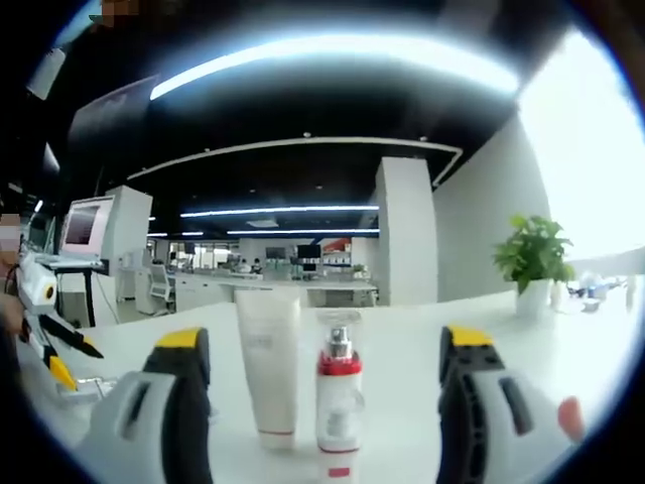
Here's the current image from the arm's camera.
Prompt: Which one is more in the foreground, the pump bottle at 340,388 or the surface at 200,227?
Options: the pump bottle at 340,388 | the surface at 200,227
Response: the pump bottle at 340,388

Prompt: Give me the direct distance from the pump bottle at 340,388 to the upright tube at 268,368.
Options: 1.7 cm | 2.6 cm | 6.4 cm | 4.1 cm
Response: 6.4 cm

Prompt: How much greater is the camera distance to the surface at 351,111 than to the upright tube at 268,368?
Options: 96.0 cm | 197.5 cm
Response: 197.5 cm

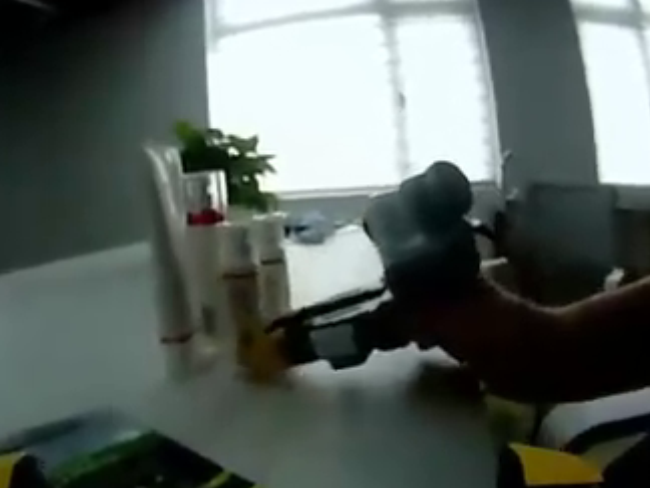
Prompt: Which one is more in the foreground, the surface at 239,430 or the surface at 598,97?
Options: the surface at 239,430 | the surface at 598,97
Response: the surface at 239,430

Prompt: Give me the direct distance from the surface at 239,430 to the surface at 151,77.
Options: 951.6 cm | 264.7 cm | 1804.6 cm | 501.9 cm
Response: 264.7 cm

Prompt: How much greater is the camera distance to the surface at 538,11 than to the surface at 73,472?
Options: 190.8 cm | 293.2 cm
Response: 190.8 cm

